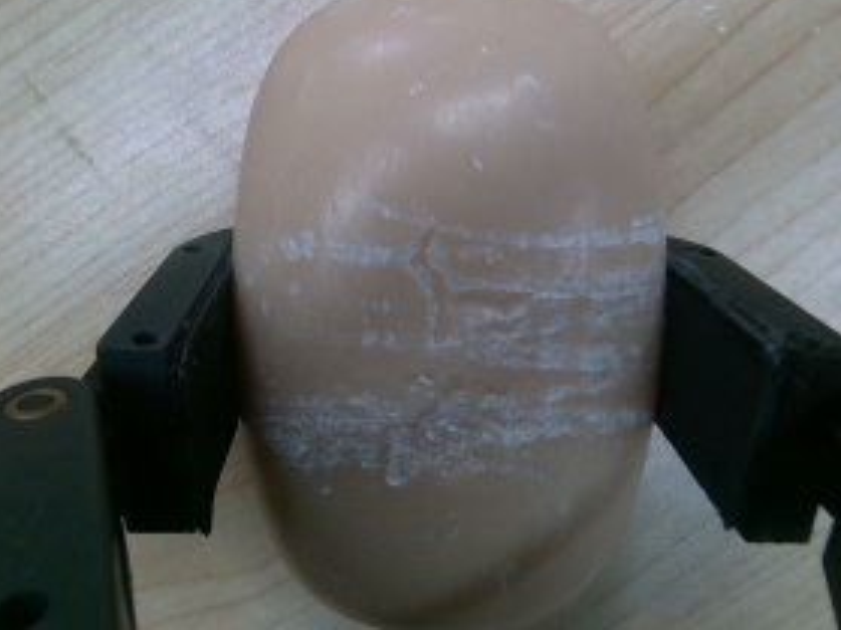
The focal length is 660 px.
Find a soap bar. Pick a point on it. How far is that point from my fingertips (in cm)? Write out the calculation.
Where the fingertips would meet: at (433, 305), depth ≈ 11.2 cm
Soap bar: at (450, 236), depth ≈ 7.4 cm
Ahead = object depth − fingertip depth = 7.4 − 11.2 = -3.8 cm
Right of the fingertips ≈ -0.2 cm
Down from the fingertips ≈ -1.0 cm
Straight-line distance = √(ahead² + right² + down²) = √((-3.8)² + (-0.2)² + (-1.0)²) = 3.9 cm
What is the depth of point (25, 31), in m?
0.098
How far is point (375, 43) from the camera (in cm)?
7.8
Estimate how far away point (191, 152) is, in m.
0.101
